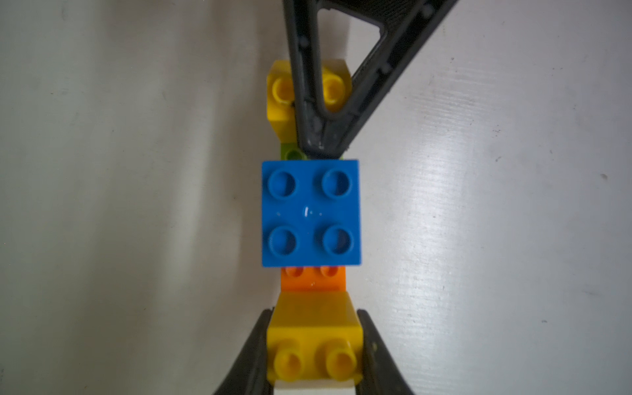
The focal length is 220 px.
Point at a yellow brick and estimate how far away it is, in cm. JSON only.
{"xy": [315, 341], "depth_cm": 7.3}
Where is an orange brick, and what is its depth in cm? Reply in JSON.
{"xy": [312, 278], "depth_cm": 9.9}
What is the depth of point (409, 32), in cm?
6.8
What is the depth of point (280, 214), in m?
0.07
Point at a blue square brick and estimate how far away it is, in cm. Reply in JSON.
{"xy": [310, 212], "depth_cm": 7.4}
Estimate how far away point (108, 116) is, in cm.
16.7
